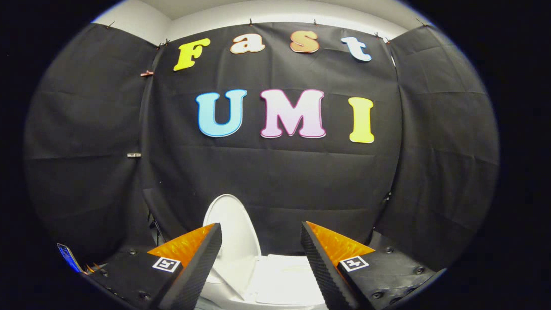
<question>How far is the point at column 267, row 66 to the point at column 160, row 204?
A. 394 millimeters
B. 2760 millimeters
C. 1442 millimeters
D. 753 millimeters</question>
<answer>C</answer>
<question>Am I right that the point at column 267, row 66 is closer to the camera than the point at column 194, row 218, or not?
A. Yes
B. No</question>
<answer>A</answer>
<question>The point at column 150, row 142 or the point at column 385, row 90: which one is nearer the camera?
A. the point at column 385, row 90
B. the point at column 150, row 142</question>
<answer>A</answer>
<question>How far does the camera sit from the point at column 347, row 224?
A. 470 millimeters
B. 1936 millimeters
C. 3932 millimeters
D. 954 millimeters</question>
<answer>D</answer>
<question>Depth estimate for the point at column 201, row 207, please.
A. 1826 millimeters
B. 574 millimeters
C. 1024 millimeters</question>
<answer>C</answer>
